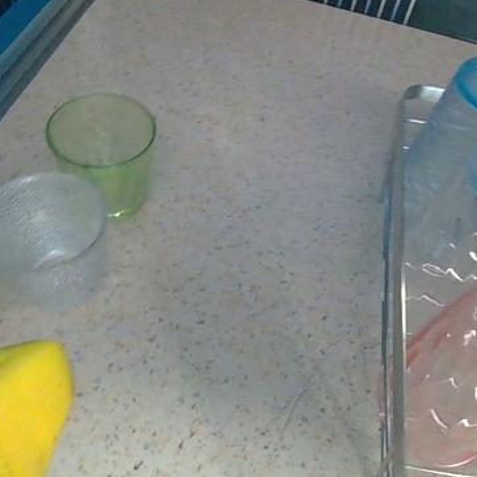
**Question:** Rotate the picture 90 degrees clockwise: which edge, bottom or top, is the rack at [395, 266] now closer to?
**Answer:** bottom

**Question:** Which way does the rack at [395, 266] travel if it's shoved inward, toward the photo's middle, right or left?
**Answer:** left

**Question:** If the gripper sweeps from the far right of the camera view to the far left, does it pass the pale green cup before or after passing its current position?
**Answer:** after

